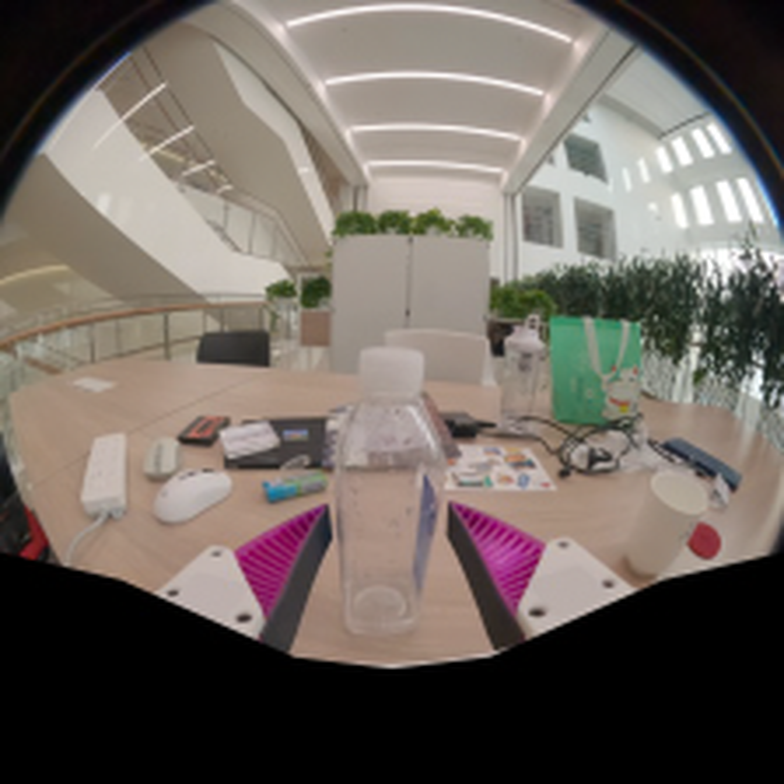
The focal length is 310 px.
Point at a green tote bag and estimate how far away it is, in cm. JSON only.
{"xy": [593, 362], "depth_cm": 59.6}
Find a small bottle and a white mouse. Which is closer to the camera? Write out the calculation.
Small bottle: at (390, 463), depth ≈ 13.5 cm
White mouse: at (187, 495), depth ≈ 27.7 cm
Comparison: 13.5 < 27.7
Answer: small bottle
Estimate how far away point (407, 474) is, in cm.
13.6
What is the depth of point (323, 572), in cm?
24.0
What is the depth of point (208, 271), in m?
3.419
